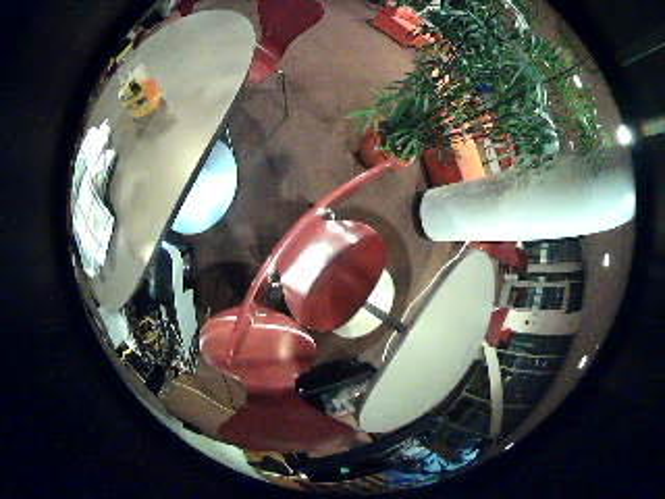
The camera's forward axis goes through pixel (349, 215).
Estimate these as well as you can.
The distance of the point at (352, 146) from the point at (254, 127) is about 29.2 inches.
The camera sees the point at (252, 109) at a depth of 34.4 inches.
In the real scene, the point at (364, 323) and the point at (294, 298) are separated by 32.7 inches, point to point.
The point at (254, 127) has a depth from the camera of 34.5 inches.
From the camera's viewpoint, the farther of the point at (364, 323) and the point at (294, 298) is the point at (364, 323).
Along the optical axis, the point at (352, 146) is offset behind the point at (275, 219) by 12.5 inches.
The picture puts the point at (368, 148) at a depth of 40.1 inches.
